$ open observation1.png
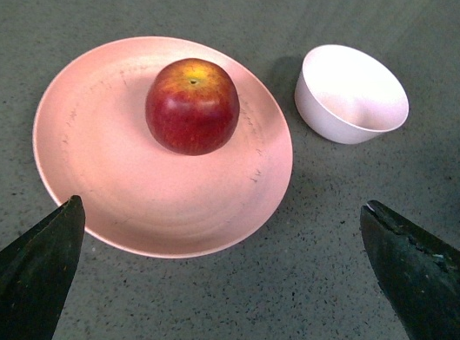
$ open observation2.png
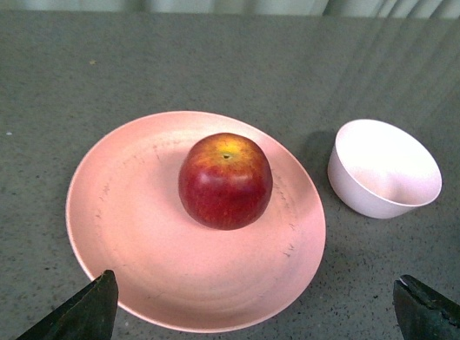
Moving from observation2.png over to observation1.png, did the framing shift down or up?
down
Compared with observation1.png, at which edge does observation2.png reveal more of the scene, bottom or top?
top
